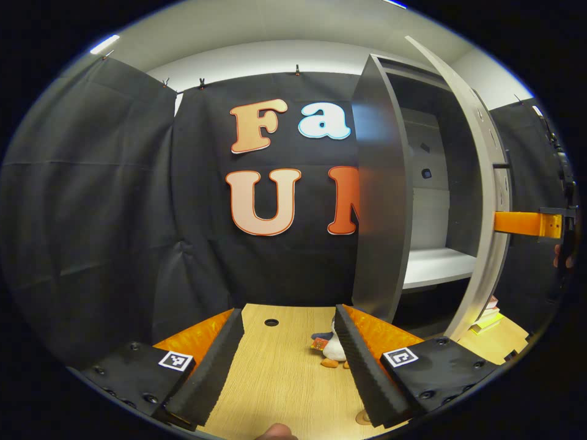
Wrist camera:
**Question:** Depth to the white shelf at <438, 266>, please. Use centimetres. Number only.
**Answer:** 39.8

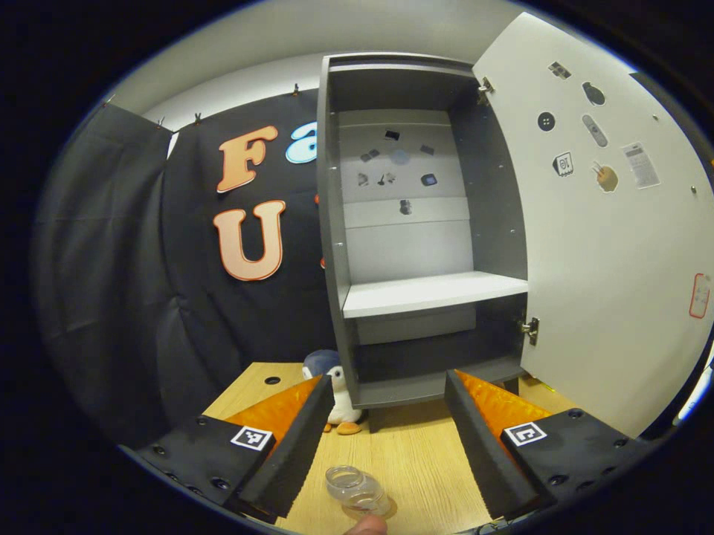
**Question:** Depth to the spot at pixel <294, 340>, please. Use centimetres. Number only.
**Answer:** 86.7

